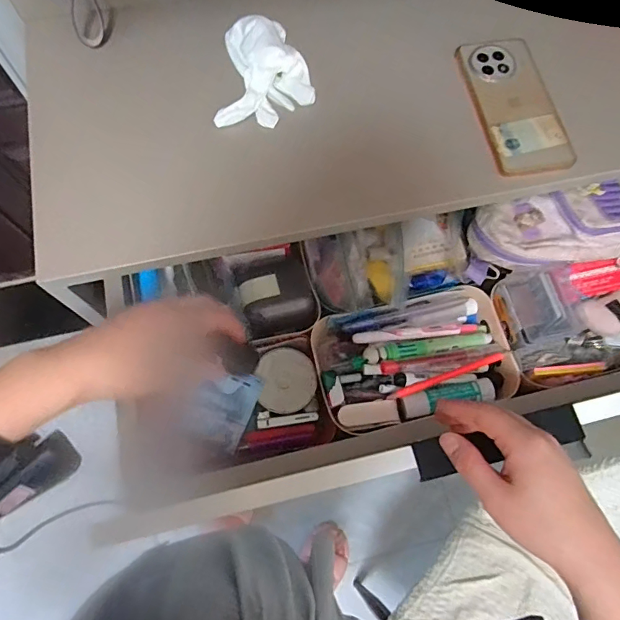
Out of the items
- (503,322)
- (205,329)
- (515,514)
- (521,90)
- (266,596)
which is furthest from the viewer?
(503,322)

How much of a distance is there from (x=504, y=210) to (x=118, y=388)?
0.417 m

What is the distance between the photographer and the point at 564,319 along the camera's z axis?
498mm

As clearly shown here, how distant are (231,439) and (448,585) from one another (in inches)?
23.74

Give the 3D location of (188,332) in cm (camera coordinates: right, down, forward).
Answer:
(-9.6, 1.8, 36.7)

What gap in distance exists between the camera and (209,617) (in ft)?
1.243

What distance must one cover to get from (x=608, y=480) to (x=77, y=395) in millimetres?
739

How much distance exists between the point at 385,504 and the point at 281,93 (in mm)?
1152

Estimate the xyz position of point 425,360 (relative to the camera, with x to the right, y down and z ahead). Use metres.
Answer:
(0.125, 0.054, 0.500)

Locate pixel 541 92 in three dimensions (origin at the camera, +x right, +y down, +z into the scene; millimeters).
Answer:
(240, -226, 481)

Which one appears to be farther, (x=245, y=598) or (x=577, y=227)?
(x=577, y=227)

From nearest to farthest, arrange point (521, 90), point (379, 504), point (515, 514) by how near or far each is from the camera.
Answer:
point (515, 514), point (521, 90), point (379, 504)

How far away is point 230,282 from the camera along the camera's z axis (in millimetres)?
525

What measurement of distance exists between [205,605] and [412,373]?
0.937 ft

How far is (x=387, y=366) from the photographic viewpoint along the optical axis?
0.489m

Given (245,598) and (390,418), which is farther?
(390,418)

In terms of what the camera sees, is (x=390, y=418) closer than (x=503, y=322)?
Yes

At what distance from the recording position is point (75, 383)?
315 millimetres

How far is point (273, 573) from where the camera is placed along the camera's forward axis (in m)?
0.508

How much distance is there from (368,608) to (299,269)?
3.549ft

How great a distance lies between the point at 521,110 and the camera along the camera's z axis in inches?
18.81

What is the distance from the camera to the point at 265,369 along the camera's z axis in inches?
19.60

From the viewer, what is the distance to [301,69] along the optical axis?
46.7cm
